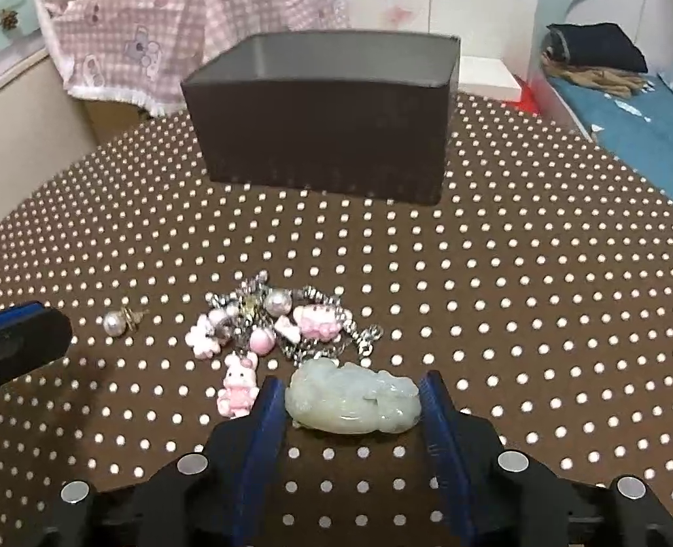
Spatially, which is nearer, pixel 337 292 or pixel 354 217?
pixel 337 292

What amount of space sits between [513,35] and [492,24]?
8.9cm

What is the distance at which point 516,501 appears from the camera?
0.206 ft

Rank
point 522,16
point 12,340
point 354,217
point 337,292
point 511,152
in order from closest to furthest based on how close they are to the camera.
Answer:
point 12,340 → point 337,292 → point 354,217 → point 511,152 → point 522,16

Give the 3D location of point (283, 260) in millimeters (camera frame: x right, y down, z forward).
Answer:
(-25, -6, 190)

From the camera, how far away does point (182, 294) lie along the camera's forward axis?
0.182 m

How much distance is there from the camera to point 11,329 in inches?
3.91

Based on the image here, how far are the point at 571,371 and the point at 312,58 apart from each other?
0.693ft

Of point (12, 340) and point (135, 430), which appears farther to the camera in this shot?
point (135, 430)

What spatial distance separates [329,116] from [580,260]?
142 millimetres

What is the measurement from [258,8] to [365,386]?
0.852 meters

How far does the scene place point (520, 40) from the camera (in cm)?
117.5

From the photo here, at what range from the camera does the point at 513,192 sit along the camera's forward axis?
0.210 m

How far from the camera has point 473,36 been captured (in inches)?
47.72

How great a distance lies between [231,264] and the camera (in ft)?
0.628

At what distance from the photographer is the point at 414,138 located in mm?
179

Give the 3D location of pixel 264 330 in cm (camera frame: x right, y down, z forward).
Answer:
(-2.7, 2.1, 15.0)

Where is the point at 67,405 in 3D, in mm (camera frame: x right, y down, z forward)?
(-122, 58, 146)

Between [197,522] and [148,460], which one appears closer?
[197,522]

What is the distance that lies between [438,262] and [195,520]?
14.8cm

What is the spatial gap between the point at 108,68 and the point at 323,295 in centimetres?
85.7

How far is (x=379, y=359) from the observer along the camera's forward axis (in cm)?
15.0

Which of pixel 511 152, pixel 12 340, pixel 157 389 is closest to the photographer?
pixel 12 340
